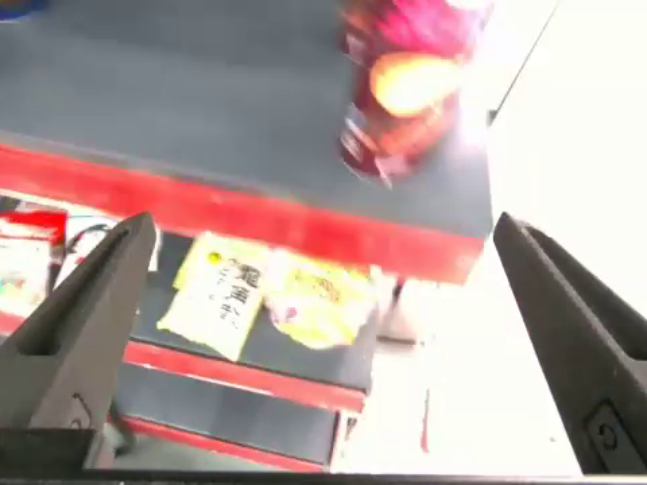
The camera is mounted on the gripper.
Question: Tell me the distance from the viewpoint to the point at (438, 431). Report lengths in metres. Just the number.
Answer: 1.202

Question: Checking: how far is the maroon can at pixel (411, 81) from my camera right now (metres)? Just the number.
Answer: 0.254

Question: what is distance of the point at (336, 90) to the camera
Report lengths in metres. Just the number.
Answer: 0.382

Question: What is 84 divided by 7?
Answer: 84 divided by 7 is 12.

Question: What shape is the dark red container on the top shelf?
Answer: It is roughly cylindrical.

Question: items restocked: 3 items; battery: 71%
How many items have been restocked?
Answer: 3 items

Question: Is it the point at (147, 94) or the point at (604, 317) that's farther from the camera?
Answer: point at (147, 94)

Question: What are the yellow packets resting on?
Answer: They are on a dark grey shelf with a red edge.

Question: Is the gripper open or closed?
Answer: The gripper's jaws are open, with a wide gap between them.

